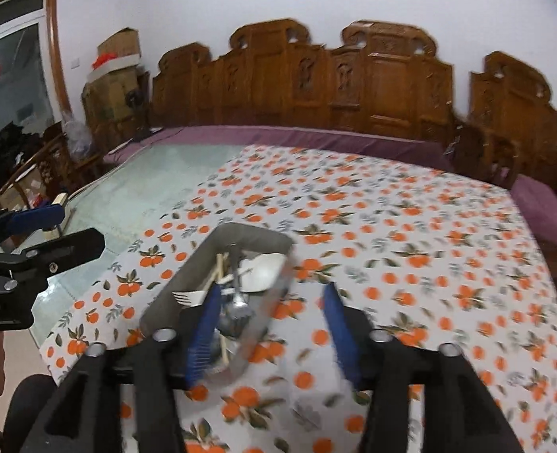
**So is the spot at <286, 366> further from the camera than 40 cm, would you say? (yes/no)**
no

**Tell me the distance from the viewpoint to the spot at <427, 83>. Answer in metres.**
approximately 0.917 m

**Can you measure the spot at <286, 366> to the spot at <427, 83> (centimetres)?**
approximately 134.4 cm

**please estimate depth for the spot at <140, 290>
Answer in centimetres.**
approximately 33.1 cm

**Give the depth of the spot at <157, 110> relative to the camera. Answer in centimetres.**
approximately 165.3 cm

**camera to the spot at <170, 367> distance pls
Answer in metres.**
approximately 0.065 m

